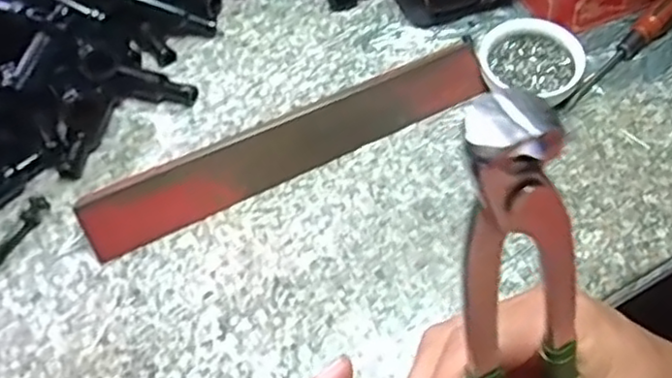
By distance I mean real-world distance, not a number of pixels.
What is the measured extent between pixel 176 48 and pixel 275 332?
0.238 m

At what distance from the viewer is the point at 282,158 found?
0.446m

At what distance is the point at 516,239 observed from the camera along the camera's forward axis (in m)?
0.402

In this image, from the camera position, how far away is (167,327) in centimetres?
40.3

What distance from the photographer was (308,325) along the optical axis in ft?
1.289

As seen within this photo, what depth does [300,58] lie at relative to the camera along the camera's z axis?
0.505 metres

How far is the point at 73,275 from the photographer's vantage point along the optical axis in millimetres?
430

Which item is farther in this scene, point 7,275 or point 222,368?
point 7,275

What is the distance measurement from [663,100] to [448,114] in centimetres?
15.9

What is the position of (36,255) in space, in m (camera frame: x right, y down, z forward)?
(-0.163, 0.034, 0.439)

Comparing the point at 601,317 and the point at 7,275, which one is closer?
the point at 601,317

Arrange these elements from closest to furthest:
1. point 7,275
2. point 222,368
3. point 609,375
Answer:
point 609,375 → point 222,368 → point 7,275

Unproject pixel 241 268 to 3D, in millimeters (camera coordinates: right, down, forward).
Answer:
(-49, 44, 417)

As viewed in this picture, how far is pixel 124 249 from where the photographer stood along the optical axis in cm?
43.2

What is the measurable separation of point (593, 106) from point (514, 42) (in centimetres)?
7.6

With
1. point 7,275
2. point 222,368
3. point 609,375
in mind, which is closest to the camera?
point 609,375

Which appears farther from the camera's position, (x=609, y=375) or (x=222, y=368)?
(x=222, y=368)

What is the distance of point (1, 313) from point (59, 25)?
0.563ft

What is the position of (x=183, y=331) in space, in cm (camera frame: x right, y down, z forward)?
(-7.6, 7.4, 40.1)

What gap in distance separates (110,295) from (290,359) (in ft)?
0.359

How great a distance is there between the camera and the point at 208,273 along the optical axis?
1.373 feet

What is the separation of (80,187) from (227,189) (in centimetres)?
9.1

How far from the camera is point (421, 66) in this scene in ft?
1.522
